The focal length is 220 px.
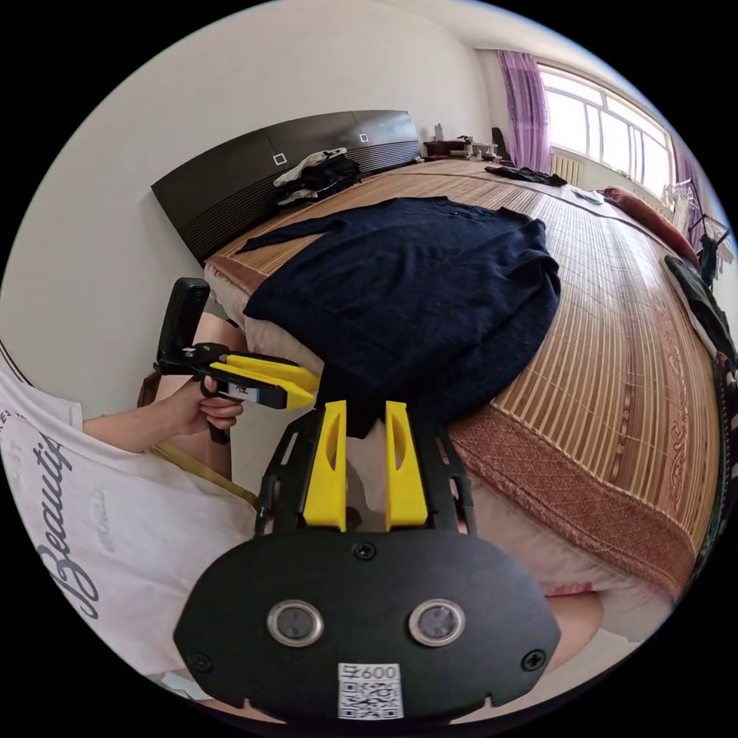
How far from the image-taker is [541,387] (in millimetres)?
209

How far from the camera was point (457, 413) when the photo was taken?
0.216 m

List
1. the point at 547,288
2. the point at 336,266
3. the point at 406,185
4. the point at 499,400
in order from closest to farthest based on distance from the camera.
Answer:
the point at 499,400 < the point at 547,288 < the point at 336,266 < the point at 406,185

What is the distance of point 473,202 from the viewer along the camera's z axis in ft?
1.797

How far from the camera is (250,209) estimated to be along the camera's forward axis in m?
1.043

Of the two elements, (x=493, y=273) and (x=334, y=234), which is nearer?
(x=493, y=273)

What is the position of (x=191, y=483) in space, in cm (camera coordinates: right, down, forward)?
(-33.5, 19.7, 29.6)

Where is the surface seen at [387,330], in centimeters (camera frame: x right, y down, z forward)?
(2.6, -6.9, 30.4)

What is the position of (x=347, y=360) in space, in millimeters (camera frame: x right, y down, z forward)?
(-31, -24, 294)

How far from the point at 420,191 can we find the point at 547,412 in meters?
0.969

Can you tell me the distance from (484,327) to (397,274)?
19.2 cm

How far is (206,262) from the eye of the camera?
915 mm

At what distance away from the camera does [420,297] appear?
12.82 inches

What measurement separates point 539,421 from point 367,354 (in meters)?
0.228

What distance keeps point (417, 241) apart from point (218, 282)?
2.490 ft

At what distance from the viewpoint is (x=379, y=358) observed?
0.284 metres

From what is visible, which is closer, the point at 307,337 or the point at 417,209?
the point at 307,337

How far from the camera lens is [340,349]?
30.8cm

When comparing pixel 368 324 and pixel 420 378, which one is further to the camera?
pixel 368 324

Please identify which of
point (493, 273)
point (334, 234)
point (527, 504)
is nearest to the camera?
point (527, 504)

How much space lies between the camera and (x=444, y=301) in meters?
0.310

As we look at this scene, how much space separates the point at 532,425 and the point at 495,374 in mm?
72

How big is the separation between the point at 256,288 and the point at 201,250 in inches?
44.50
